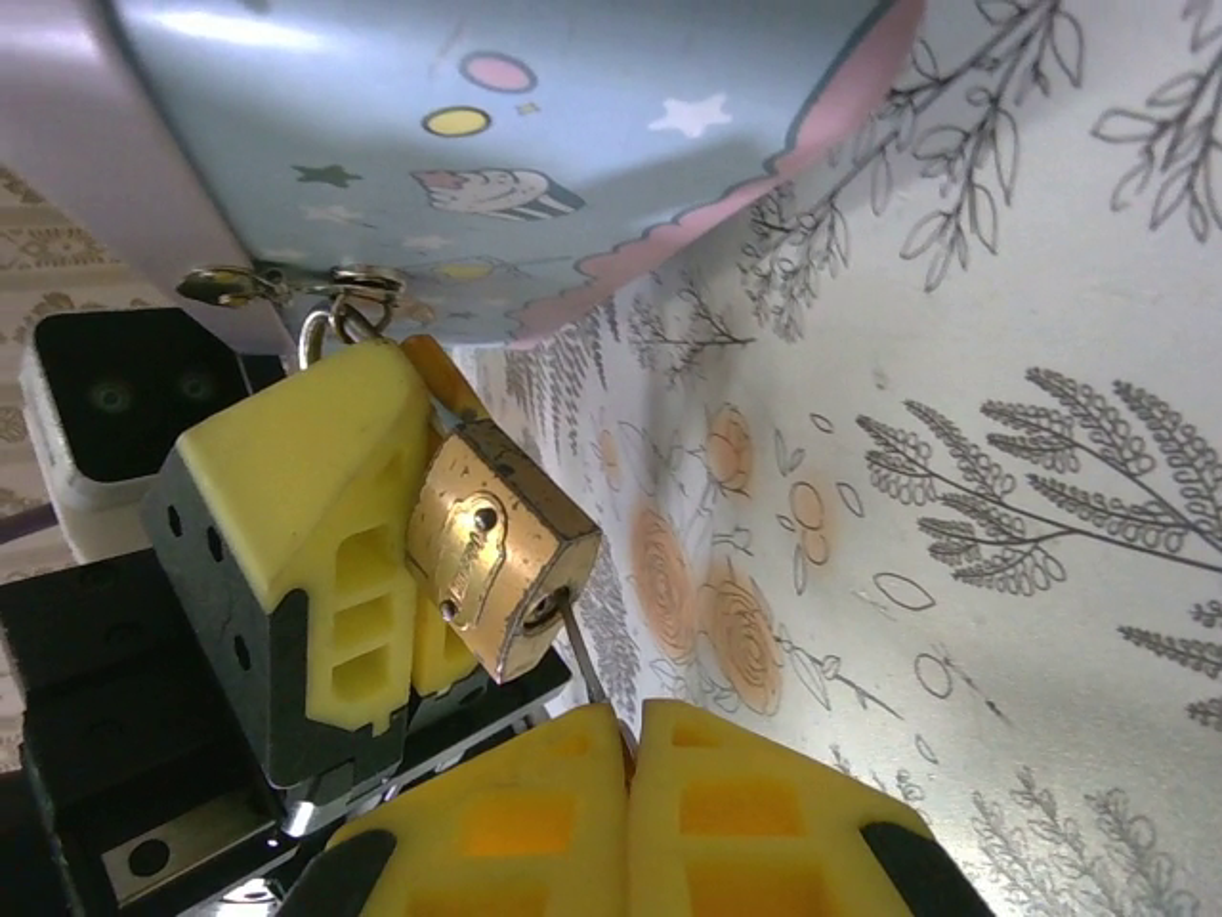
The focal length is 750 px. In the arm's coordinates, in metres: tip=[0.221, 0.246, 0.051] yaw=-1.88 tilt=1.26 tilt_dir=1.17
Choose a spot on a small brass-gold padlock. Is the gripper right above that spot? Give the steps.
Small brass-gold padlock: at (503, 549)
Spot straight below the gripper: (891, 676)
Offset right in the picture ≈ -0.019 m
Offset up in the picture ≈ 0.020 m
Picture right, in the arm's axes = (cos(yaw), sin(yaw)) = (cos(-1.88), sin(-1.88)) = (-0.304, -0.953)
Picture up, in the arm's axes = (-sin(yaw), cos(yaw)) = (0.953, -0.304)
Move = offset right × picture right + offset up × picture up = -0.019 × (-0.304, -0.953) + 0.020 × (0.953, -0.304) = (0.025, 0.012) m
New position = tip + move = (0.221, 0.246) + (0.025, 0.012) = (0.246, 0.258) m
Distance to move = √(0.025² + 0.012²) = 0.028 m
Lined up (within 0.02 m)? 0.028 ≥ 0.02, so no
